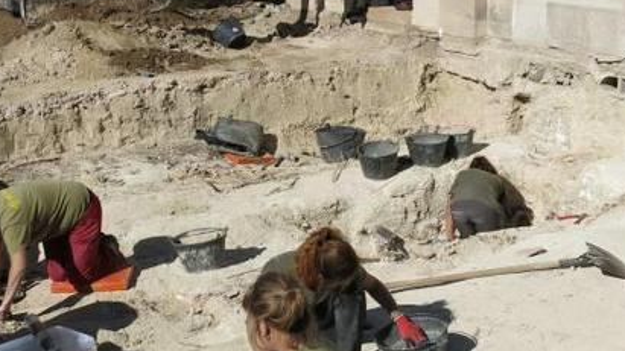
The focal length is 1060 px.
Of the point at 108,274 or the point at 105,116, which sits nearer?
the point at 108,274

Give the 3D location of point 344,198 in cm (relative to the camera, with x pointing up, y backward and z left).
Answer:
(-23, -1082, -32)

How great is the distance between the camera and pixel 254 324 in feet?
13.8

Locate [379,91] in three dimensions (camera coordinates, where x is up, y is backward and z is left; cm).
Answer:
(107, -1365, -86)

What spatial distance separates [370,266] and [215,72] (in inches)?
202

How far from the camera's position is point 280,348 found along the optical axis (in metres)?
4.20

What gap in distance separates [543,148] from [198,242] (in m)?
4.65

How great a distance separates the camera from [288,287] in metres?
4.16

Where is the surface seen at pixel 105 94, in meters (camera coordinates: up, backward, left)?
(0.95, -12.45, 2.45)

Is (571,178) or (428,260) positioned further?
(571,178)

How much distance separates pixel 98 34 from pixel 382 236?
258 inches

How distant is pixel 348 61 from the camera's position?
1373cm

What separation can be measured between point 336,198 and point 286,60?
3.82m

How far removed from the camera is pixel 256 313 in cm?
414

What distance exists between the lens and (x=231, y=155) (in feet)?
40.2

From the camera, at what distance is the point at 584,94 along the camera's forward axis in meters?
11.5

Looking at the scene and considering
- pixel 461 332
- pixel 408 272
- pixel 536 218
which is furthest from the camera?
pixel 536 218

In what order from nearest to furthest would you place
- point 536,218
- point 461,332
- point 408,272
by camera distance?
point 461,332
point 408,272
point 536,218

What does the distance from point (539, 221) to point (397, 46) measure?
14.5ft

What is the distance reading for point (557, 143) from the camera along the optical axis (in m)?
11.6

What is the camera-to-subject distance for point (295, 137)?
43.7 ft

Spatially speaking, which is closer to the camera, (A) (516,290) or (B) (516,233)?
(A) (516,290)

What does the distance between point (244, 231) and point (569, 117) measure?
391 cm
